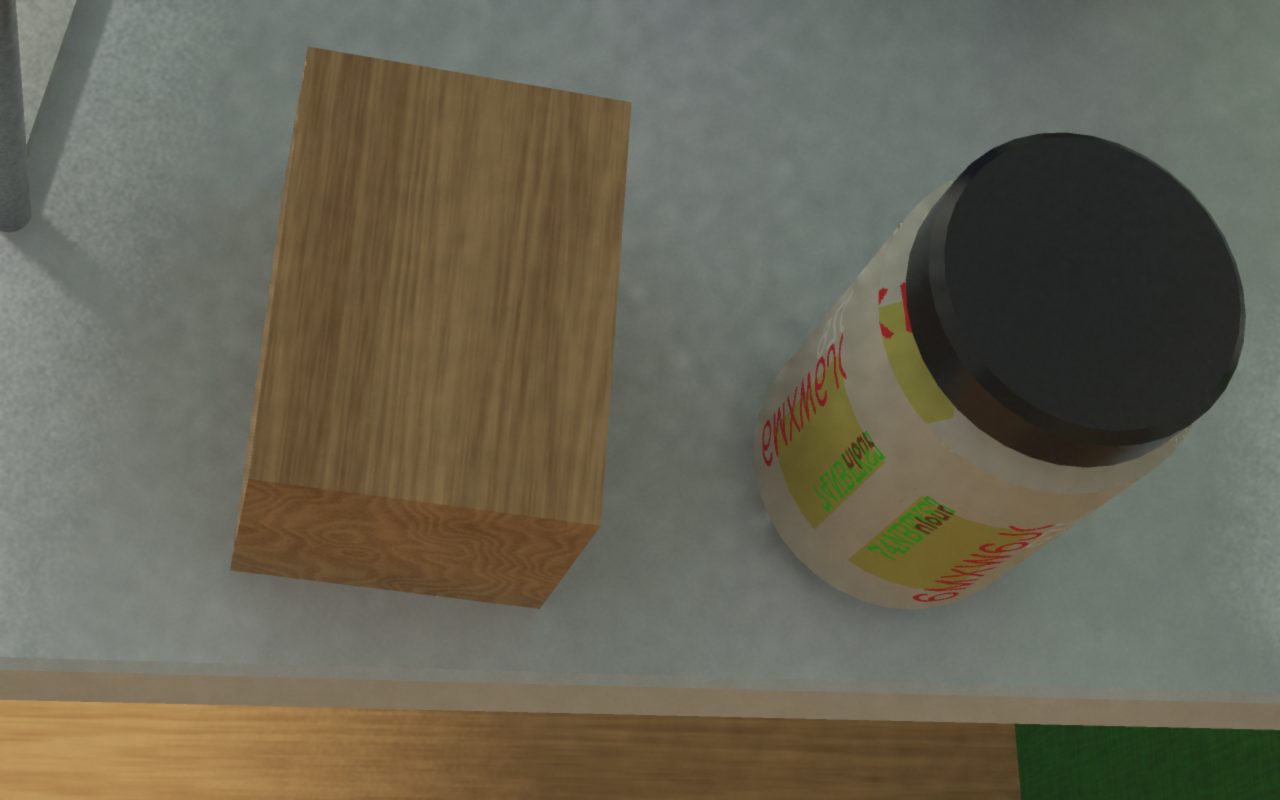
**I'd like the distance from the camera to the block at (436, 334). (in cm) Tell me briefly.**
37.6 centimeters.

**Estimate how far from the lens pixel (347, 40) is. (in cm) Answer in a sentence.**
It's about 45.7 centimeters away.

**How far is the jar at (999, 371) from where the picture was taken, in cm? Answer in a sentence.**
The camera is 34.6 centimeters from the jar at (999, 371).

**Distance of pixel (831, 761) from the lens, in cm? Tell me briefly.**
Maybe 137.0 centimeters.

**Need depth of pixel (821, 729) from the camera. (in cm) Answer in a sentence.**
That's 137.6 centimeters.

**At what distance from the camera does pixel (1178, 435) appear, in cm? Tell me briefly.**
37.2 centimeters from the camera.

